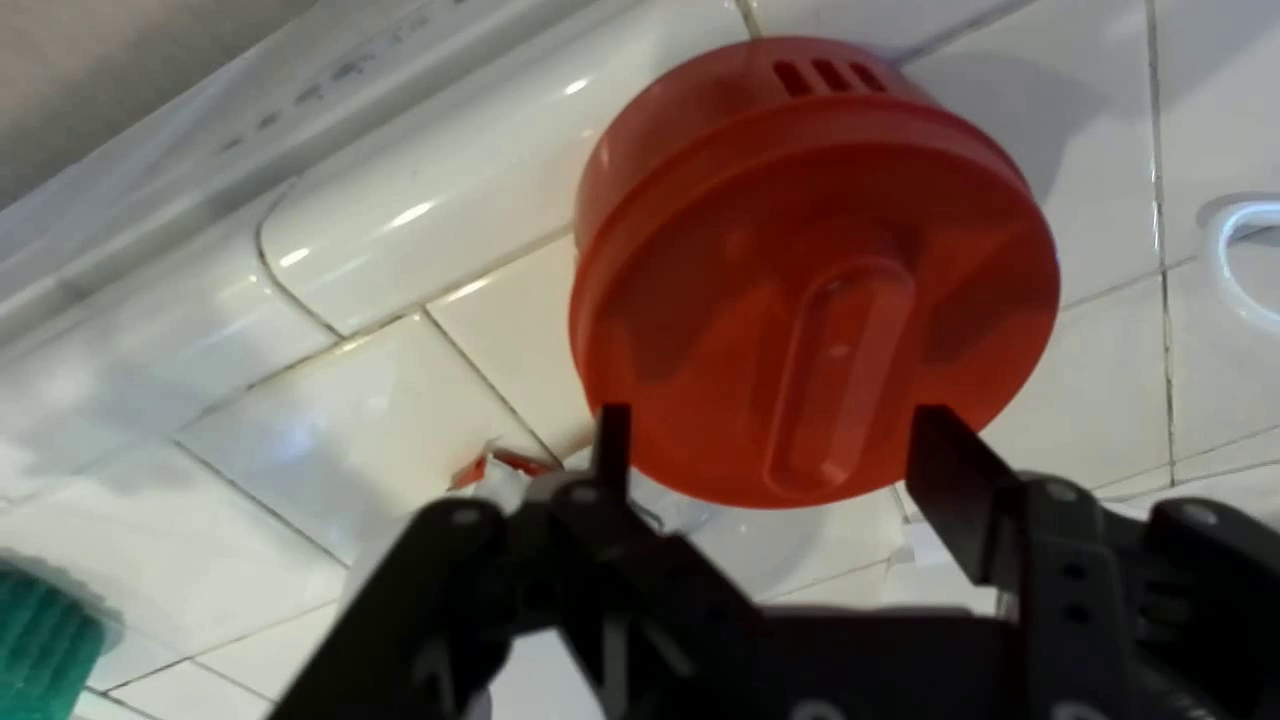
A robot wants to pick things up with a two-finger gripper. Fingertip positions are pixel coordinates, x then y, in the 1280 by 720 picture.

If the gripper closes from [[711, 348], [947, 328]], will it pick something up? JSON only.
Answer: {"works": true}

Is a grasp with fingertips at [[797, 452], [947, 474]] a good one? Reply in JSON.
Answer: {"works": false, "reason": "finger_hits_object"}

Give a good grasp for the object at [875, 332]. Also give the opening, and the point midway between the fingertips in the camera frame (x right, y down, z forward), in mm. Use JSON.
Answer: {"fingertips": [[730, 381], [912, 372]], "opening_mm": 47, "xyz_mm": [45, 4, 182]}

